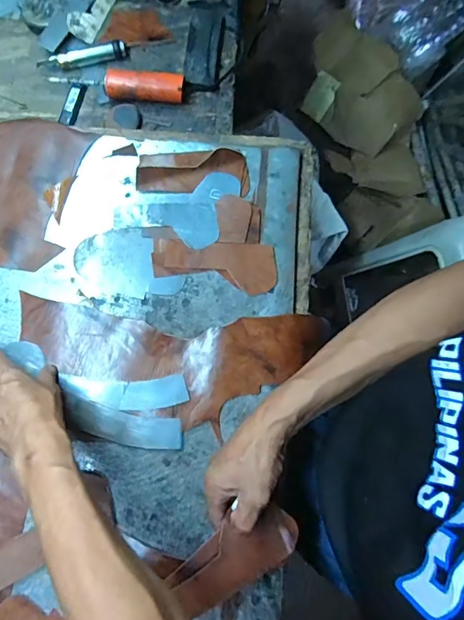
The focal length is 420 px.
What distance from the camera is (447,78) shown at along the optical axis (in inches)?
58.96

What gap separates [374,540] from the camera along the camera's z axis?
14.30 inches

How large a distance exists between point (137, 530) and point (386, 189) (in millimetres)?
1421

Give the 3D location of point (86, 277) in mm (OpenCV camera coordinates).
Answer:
(-190, -43, 519)

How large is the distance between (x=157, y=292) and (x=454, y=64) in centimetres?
153.0

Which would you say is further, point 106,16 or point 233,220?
point 106,16

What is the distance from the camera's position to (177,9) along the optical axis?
0.648 metres

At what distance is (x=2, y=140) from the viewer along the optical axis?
0.540 meters

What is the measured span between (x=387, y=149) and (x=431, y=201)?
25.0 cm

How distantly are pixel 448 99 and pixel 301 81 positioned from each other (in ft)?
1.721

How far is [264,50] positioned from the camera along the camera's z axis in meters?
1.524

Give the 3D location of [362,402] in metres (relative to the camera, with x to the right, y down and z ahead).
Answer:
(0.123, 0.086, 0.435)

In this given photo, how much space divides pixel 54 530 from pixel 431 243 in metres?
0.971

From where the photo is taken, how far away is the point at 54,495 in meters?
0.328

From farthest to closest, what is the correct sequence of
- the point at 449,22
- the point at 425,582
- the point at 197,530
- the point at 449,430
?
1. the point at 449,22
2. the point at 197,530
3. the point at 449,430
4. the point at 425,582

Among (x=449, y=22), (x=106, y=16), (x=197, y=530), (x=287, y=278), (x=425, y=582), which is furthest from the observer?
(x=449, y=22)

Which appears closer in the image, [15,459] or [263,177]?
[15,459]

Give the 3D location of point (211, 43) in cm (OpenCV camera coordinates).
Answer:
(-3.3, -42.8, 62.8)

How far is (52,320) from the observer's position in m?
0.503

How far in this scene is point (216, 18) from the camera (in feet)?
2.110

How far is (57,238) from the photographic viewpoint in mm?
521

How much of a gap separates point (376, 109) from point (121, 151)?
1269mm

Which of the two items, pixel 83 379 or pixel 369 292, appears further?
pixel 369 292
